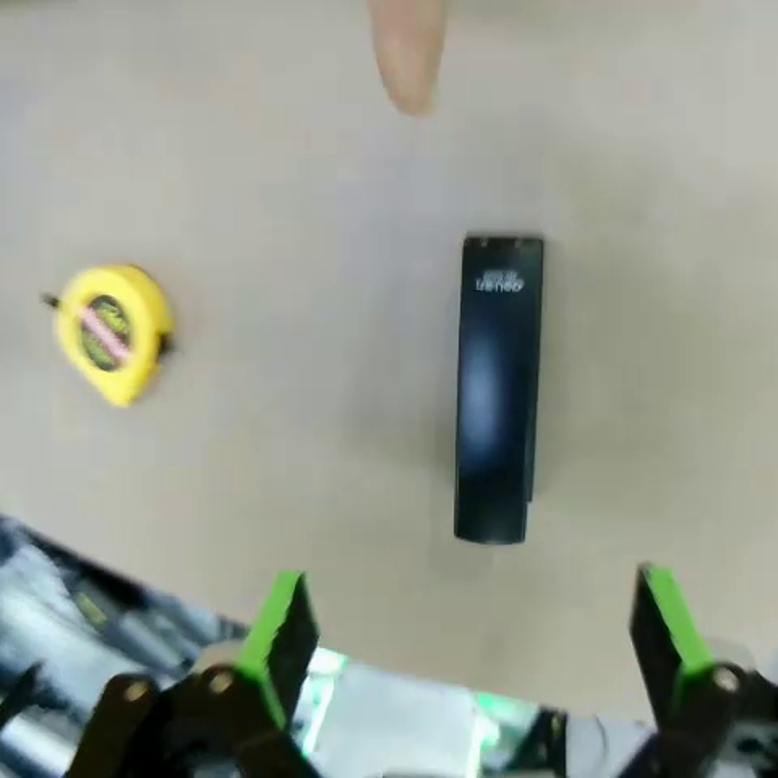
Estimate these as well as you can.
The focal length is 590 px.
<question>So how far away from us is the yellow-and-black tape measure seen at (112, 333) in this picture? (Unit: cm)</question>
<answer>Roughly 24.4 centimeters.</answer>
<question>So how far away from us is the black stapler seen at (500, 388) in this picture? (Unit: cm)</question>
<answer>Roughly 20.8 centimeters.</answer>
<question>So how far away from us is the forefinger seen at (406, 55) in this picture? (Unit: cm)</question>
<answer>Roughly 21.1 centimeters.</answer>
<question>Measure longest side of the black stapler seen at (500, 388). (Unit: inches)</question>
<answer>Roughly 4.5 inches.</answer>
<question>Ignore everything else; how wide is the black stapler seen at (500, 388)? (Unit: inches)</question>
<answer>About 1.1 inches.</answer>
